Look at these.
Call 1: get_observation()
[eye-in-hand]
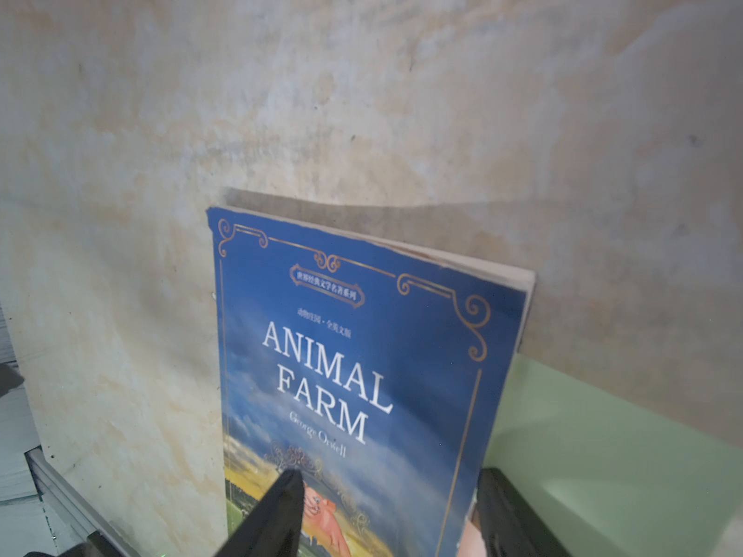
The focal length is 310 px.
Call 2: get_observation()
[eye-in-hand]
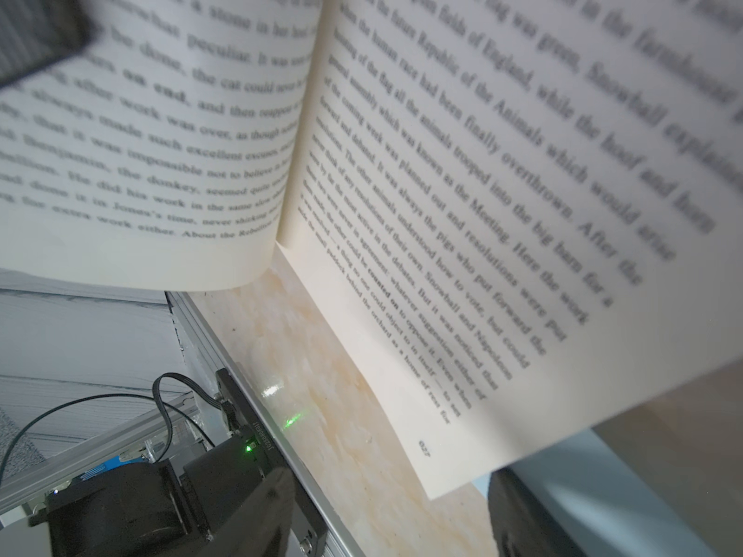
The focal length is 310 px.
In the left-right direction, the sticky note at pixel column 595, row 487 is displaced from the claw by 5.2cm right.
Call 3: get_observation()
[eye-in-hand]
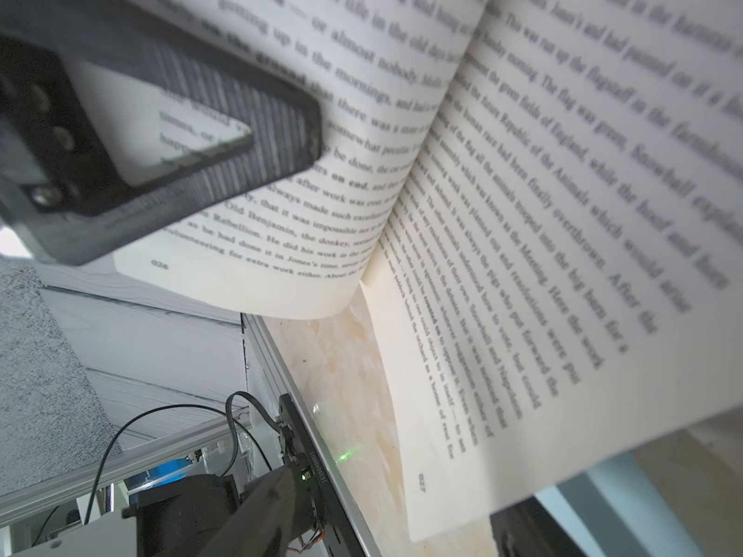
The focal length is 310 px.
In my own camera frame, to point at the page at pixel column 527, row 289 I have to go up.
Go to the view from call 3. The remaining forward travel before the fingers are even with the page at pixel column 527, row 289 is 2.6cm.
